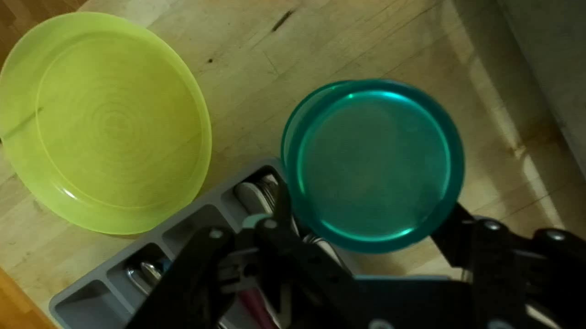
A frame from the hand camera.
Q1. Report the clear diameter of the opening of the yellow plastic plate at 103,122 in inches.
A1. ~7 inches

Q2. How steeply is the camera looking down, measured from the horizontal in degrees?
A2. ~74 deg

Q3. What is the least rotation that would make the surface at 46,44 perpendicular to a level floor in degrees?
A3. ~42 deg

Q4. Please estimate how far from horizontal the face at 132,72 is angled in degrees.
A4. ~1 deg

